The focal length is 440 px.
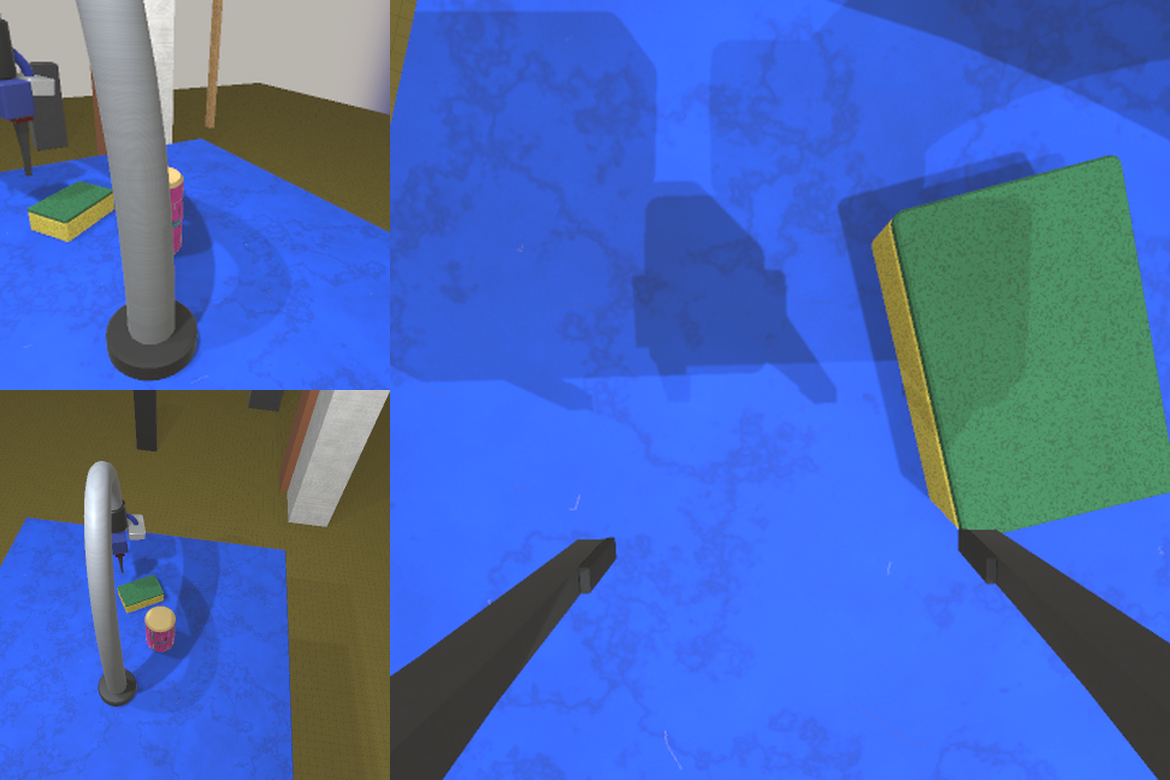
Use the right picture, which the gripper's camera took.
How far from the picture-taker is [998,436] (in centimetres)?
14.5

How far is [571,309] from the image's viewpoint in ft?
0.585

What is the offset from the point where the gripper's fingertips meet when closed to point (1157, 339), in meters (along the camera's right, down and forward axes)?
(0.151, -0.058, 0.072)

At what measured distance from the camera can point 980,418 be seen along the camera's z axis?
14.5cm

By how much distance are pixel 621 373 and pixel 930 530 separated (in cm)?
14.5

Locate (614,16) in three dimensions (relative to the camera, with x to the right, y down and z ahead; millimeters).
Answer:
(-62, -141, 167)

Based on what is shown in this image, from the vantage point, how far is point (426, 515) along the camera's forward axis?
187mm

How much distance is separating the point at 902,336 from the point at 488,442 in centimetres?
17.3

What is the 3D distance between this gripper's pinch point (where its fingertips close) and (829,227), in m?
0.123

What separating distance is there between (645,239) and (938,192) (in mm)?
117

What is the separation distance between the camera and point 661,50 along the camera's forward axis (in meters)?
0.168

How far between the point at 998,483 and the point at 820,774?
161mm

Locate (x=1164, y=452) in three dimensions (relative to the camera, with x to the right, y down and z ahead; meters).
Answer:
(0.126, 0.021, 0.146)

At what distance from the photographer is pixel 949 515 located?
0.161 metres

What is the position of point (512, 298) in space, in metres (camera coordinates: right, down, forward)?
(-0.107, -0.037, 0.178)

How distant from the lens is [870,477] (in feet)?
0.607

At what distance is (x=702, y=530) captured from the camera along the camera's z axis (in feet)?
0.615

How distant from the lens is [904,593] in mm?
190

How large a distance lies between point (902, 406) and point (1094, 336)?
69 mm

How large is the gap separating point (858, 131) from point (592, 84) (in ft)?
0.341
